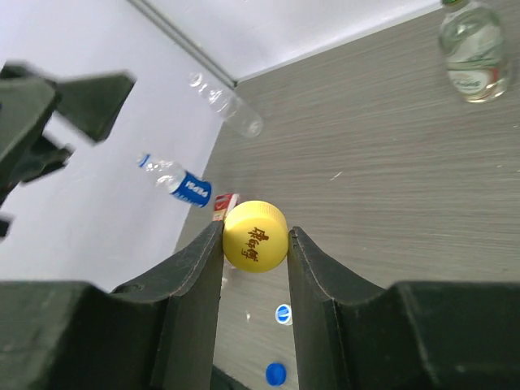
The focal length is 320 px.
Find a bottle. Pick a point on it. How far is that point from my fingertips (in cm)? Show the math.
Where the fingertips would meet: pixel (255, 233), depth: about 14.9 cm
Bottle: pixel (171, 176), depth: about 62.1 cm
Ahead = object depth - fingertip depth = 62.1 - 14.9 = 47.2 cm
Right of the fingertips: about -17.3 cm
Down from the fingertips: about -5.3 cm
Total distance = sqrt(ahead^2 + right^2 + down^2) = sqrt(47.2^2 + (-17.3)^2 + (-5.3)^2) = 50.5 cm
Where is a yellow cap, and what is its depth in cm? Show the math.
Position in the image: (255, 239)
Edges: (255, 201), (255, 271)
Size in pixels = 271 - 201 = 70 px
Real size: about 3.1 cm
Distance = focal length * real size / size in pixels = 320 * 3.1 / 70 = 14.2 cm
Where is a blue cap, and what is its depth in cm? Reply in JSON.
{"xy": [275, 373], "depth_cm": 47.0}
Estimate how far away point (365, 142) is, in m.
0.547
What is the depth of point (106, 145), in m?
0.757
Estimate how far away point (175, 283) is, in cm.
8.0
